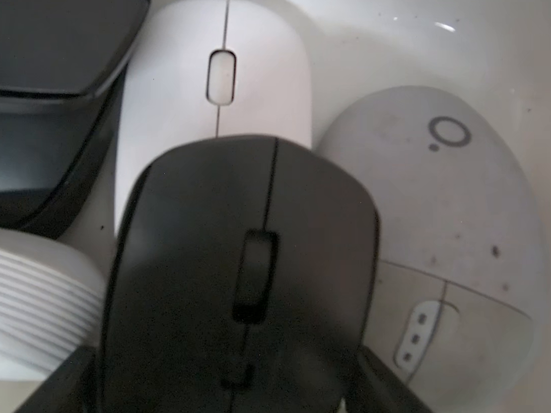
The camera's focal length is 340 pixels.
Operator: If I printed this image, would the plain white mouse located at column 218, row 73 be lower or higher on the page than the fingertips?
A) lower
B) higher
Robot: B
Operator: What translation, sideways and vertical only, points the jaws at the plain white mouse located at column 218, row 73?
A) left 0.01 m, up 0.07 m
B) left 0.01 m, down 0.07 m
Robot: A
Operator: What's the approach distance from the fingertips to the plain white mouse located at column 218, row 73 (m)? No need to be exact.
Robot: 0.04 m
